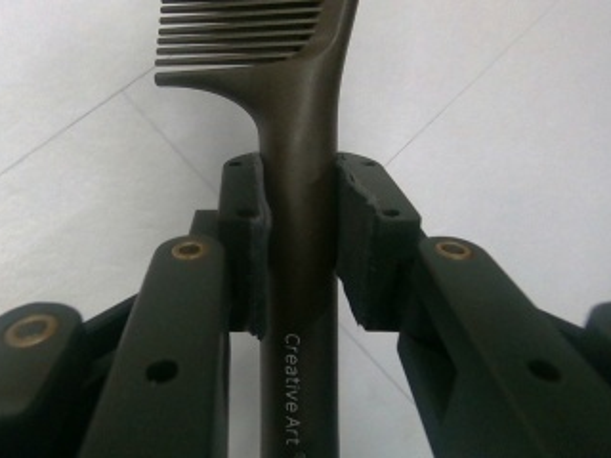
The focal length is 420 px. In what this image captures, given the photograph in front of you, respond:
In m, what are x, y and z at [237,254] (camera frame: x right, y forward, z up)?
(-0.014, 0.082, -0.005)

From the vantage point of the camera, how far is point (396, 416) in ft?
0.495

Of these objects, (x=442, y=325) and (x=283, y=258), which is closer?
(x=442, y=325)

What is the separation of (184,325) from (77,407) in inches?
0.76

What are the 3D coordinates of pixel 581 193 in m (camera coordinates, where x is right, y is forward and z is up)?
(0.120, 0.190, 0.015)

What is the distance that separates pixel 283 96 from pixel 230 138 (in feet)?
0.242

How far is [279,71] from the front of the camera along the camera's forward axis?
9.1 cm

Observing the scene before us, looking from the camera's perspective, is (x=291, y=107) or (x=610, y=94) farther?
(x=610, y=94)

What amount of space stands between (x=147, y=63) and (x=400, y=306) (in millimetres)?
138

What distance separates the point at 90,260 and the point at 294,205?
3.40 inches

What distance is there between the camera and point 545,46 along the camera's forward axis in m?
0.206

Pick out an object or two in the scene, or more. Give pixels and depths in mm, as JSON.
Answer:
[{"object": "comb", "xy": [287, 105], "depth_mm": 93}]

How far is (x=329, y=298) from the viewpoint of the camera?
101mm

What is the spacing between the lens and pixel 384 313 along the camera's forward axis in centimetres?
9.0

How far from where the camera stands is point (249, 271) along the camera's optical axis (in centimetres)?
8.2

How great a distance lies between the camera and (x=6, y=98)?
5.78 inches

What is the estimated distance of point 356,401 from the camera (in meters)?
0.149

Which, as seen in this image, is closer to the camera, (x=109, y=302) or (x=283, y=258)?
(x=283, y=258)
